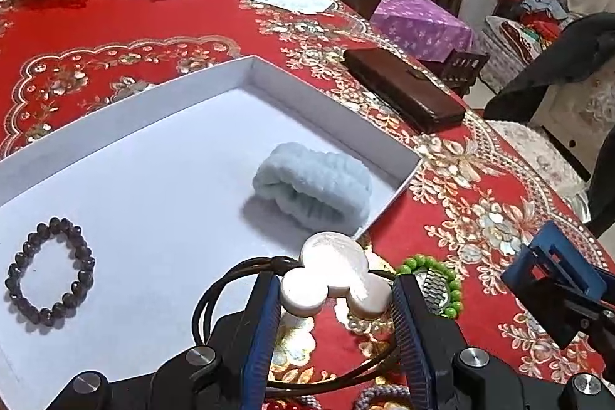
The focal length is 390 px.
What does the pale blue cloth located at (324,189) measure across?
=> Roughly 5.2cm
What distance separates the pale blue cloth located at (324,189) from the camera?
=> Roughly 25.5cm
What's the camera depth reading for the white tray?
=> Roughly 27.3cm
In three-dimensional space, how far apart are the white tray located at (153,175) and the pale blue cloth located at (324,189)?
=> Roughly 13.3cm
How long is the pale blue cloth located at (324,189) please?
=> Roughly 8.1cm
